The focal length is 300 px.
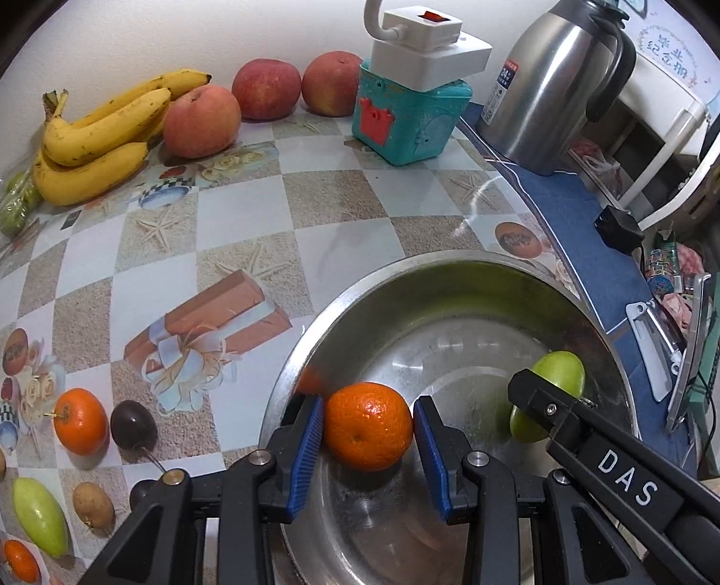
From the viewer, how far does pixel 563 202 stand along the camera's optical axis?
0.28 m

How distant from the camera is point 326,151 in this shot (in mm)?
235

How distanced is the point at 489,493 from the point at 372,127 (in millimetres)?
258

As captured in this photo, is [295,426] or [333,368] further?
[333,368]

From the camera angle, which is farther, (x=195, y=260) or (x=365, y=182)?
(x=365, y=182)

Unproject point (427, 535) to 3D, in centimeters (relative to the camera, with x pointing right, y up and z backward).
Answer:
(3.4, -12.1, -10.8)

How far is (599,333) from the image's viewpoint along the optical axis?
149 mm

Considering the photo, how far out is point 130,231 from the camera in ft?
0.55

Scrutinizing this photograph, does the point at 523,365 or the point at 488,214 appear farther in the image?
the point at 488,214

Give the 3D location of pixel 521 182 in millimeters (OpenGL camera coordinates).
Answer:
(174, 125, -273)

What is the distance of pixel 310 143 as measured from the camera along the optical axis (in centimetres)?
24.0

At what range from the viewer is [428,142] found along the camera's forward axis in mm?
226

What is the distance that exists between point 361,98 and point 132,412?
272 millimetres

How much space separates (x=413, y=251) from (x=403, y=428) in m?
0.12

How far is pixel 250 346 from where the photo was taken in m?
0.14

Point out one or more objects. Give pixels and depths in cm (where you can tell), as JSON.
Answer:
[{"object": "orange mandarin", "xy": [368, 426], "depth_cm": 10.3}, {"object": "dark passion fruit", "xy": [133, 424], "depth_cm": 9.9}, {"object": "steel kettle", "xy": [552, 77]}, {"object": "green fruit", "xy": [40, 515]}, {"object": "steel bowl", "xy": [456, 274], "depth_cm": 15.7}, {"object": "teal box", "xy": [411, 116], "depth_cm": 19.4}]

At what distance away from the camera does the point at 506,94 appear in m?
0.26

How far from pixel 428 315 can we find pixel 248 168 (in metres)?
0.18
